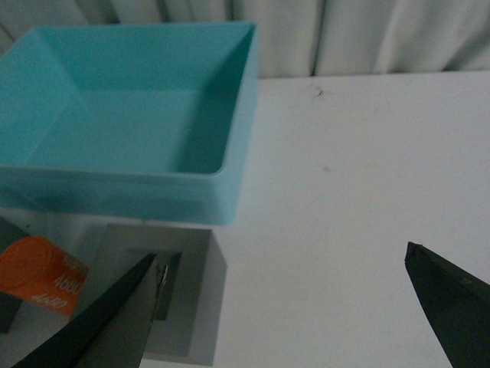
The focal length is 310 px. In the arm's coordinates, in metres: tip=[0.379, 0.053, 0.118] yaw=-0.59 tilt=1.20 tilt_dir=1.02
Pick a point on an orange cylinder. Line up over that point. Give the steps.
Orange cylinder: at (40, 274)
Going straight down, the gripper lands at: (276, 362)
Gap right in the image ≈ -0.179 m
Gap up in the image ≈ 0.048 m
Image right, in the arm's axes = (cos(yaw), sin(yaw)) = (cos(-0.59), sin(-0.59)) = (0.831, -0.556)
Image up, in the arm's axes = (-sin(yaw), cos(yaw)) = (0.556, 0.831)
Move = gap right × image right + gap up × image up = -0.179 × (0.831, -0.556) + 0.048 × (0.556, 0.831) = (-0.122, 0.139) m
Goal = tip + move = (0.379, 0.053) + (-0.122, 0.139) = (0.257, 0.192) m
Length of the move = √((-0.122)² + 0.139²) = 0.185 m
Lined up already (within 0.02 m)? 0.185 ≥ 0.02, so no
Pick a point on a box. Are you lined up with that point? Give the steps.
Box: at (126, 119)
Going straight down, the gripper lands at: (276, 362)
Gap right in the image ≈ -0.198 m
Gap up in the image ≈ 0.307 m
Image right, in the arm's axes = (cos(yaw), sin(yaw)) = (cos(-0.59), sin(-0.59)) = (0.831, -0.556)
Image up, in the arm's axes = (-sin(yaw), cos(yaw)) = (0.556, 0.831)
Move = gap right × image right + gap up × image up = -0.198 × (0.831, -0.556) + 0.307 × (0.556, 0.831) = (0.006, 0.365) m
Goal = tip + move = (0.379, 0.053) + (0.006, 0.365) = (0.385, 0.418) m
Length of the move = √(0.006² + 0.365²) = 0.365 m
Lined up (within 0.02 m)? 0.365 ≥ 0.02, so no
